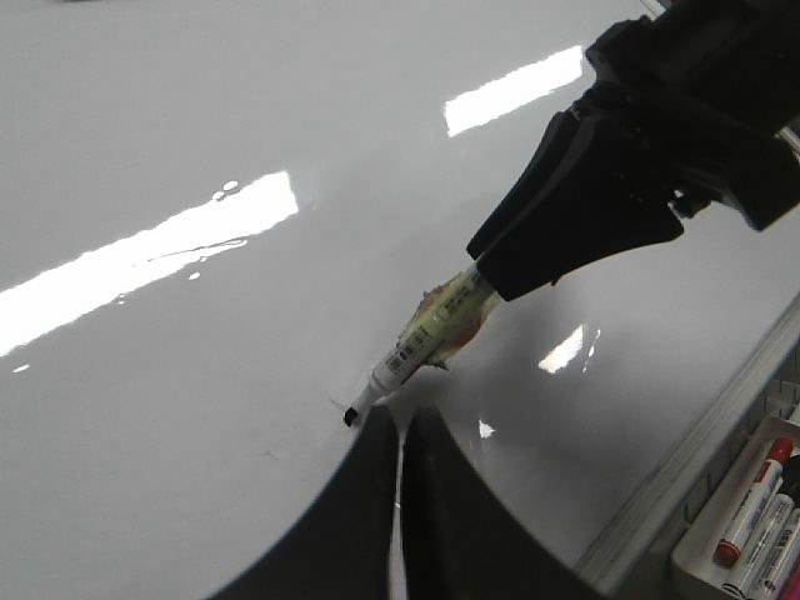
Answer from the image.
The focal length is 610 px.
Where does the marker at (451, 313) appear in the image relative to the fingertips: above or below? Above.
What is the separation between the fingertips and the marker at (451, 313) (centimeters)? 13.8 cm.
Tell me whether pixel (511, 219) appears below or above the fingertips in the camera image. Above.
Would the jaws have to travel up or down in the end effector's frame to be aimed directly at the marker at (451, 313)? Down.
